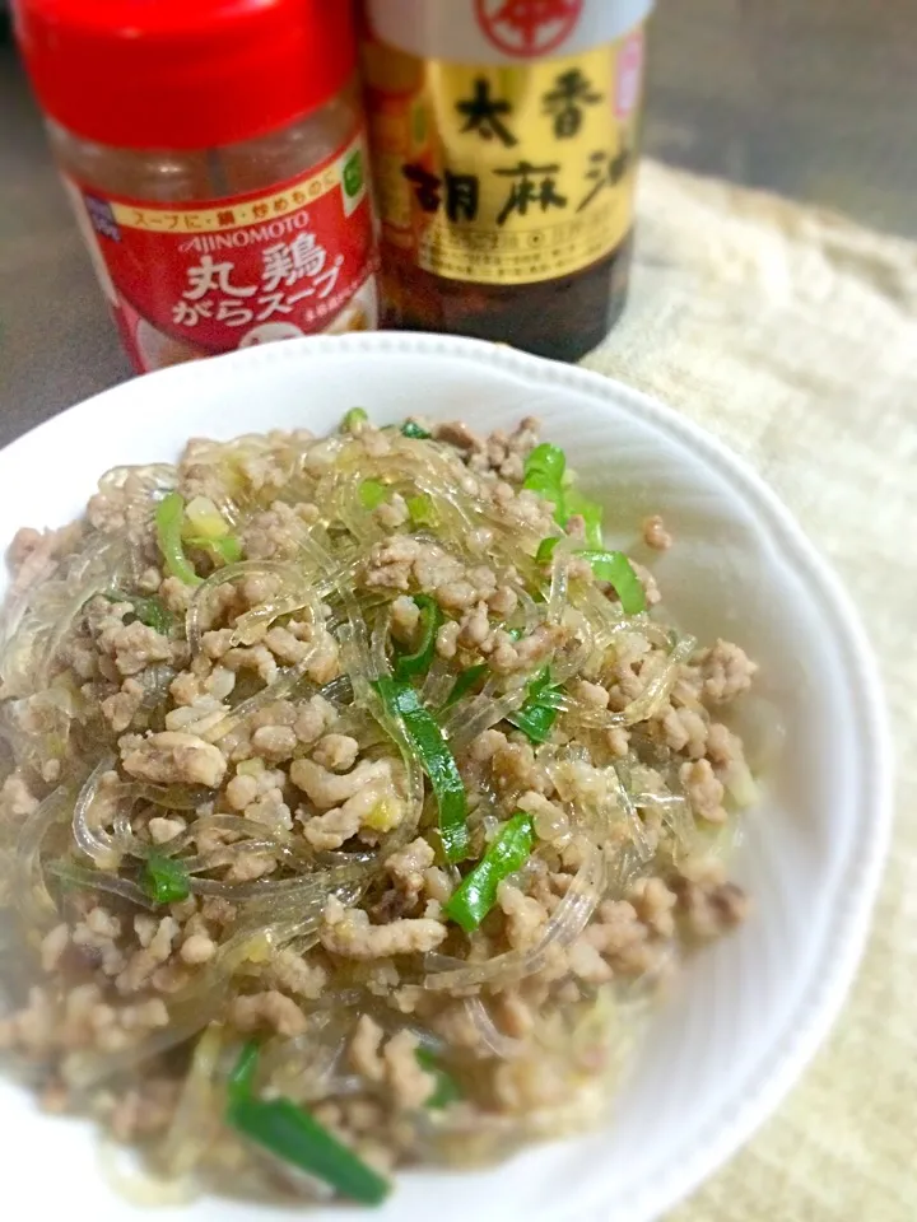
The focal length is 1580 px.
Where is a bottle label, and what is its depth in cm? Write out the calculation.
Location: (236, 264)
Edge pixels: (101, 281), (373, 243)
Size in pixels = √((373 - 101)² + (281 - 243)²) = 275 px
Physical size ≈ 5.6 cm
Distance = focal length · physical size / size in pixels = 1580 · 5.6 / 275 = 32.2 cm
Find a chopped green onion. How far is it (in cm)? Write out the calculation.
Location: (432, 763)
Edge pixels: (396, 680), (466, 856)
Size in pixels = √((466 - 396)² + (856 - 680)²) = 189 px
Physical size ≈ 3.3 cm
Distance = focal length · physical size / size in pixels = 1580 · 3.3 / 189 = 27.6 cm
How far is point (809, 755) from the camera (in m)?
0.277
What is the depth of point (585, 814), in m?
0.280
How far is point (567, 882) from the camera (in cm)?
27.3
